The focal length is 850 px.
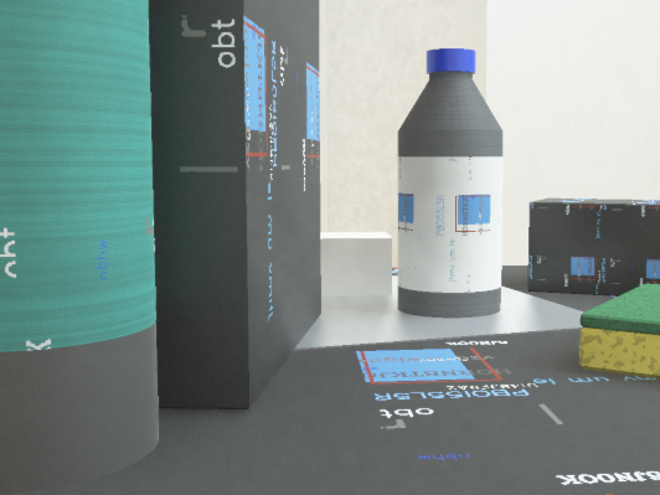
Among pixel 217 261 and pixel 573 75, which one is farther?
pixel 573 75

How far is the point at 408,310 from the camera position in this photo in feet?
1.661

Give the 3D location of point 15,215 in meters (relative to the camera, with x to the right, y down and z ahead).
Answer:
(-0.085, -0.009, 0.239)

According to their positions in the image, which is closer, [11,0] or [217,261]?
[11,0]

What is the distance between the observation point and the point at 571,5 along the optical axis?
6.100 feet

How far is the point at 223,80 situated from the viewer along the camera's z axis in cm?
30.6

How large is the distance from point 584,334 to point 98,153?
22.3 centimetres

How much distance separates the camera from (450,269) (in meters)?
0.489

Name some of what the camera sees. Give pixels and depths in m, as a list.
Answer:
- bottle (449,195): 0.485 m
- box (614,245): 0.565 m

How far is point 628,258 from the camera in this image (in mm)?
562

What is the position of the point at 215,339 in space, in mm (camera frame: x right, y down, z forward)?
(-42, 33, 316)

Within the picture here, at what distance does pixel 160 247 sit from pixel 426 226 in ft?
0.697

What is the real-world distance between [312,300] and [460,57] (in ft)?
0.547

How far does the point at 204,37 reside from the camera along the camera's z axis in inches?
12.00

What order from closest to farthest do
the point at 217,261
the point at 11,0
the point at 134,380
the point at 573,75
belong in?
the point at 11,0, the point at 134,380, the point at 217,261, the point at 573,75

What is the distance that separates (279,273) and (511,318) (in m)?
0.174

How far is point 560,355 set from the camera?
0.398 m

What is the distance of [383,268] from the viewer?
57.6cm
